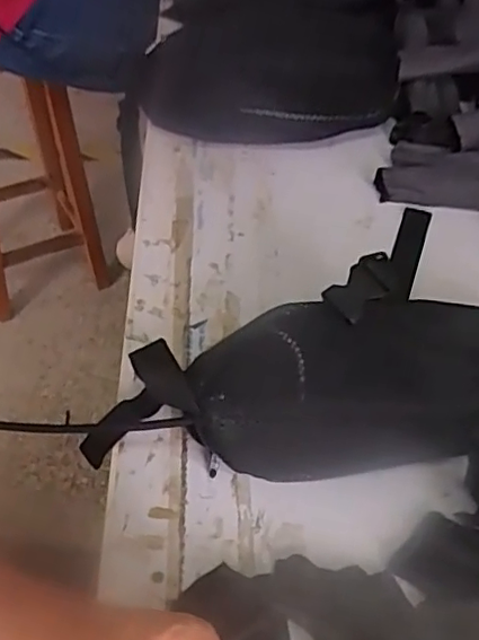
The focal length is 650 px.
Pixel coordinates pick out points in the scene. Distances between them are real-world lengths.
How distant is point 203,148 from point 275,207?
0.388ft

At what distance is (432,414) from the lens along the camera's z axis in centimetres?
43.5

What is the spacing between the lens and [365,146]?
741 millimetres

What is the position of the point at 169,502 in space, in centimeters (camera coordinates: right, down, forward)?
(-4.8, 12.5, 42.7)

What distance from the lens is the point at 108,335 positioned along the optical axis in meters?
1.592

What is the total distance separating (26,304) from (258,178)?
111.2 centimetres

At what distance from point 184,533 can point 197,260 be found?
27.6 centimetres

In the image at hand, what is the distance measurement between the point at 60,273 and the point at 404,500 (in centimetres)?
149.9

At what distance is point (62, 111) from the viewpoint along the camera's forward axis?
142.0 cm

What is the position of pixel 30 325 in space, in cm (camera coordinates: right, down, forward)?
(-51.9, 1.9, 159.4)

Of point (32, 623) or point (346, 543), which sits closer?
point (32, 623)

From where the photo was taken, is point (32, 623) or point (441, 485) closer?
point (32, 623)

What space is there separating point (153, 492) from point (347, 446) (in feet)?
0.434

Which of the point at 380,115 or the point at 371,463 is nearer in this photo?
the point at 371,463

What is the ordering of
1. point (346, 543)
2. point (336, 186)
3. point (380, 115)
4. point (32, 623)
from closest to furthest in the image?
point (32, 623) < point (346, 543) < point (336, 186) < point (380, 115)

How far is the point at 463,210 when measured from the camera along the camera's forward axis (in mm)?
675

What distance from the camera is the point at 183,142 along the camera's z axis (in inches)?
28.67

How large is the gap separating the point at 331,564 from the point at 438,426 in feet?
0.374

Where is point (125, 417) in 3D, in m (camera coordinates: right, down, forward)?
(-0.083, 0.072, 0.462)

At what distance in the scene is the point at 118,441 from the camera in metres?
0.455

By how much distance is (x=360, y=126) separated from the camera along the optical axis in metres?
0.758

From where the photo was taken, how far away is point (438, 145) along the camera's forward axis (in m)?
0.713

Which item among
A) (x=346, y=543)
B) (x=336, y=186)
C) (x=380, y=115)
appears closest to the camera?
(x=346, y=543)
